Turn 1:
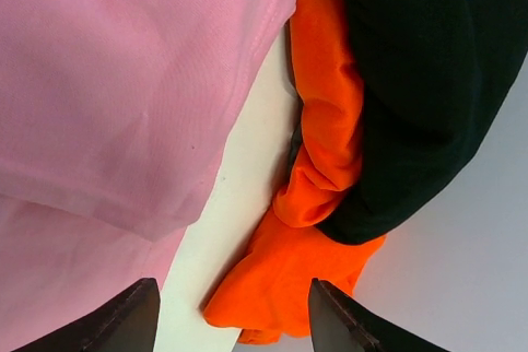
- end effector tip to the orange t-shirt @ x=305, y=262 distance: 16.8 cm
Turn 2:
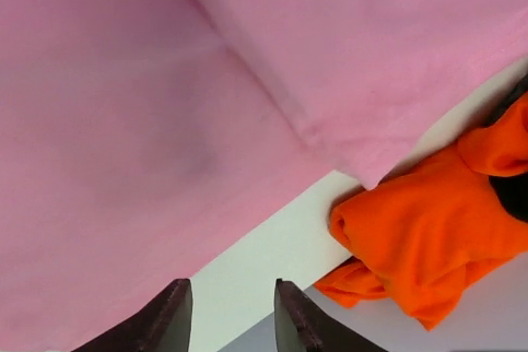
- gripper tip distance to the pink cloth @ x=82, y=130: 8.0 cm
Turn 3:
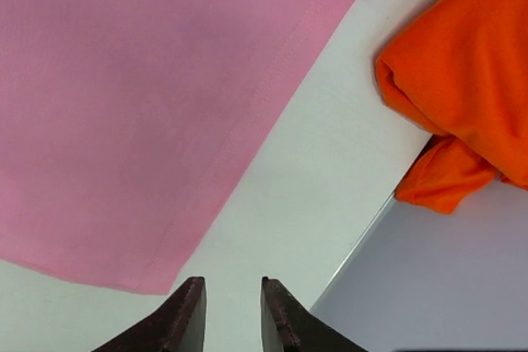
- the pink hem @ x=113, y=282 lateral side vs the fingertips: left
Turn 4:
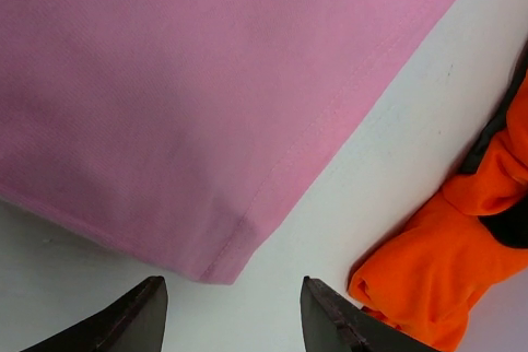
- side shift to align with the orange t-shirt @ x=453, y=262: right 15.7 cm
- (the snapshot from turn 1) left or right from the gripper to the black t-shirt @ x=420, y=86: right
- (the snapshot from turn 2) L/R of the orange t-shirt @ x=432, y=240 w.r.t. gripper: right
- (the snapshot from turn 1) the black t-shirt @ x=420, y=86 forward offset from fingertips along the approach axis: 9.9 cm
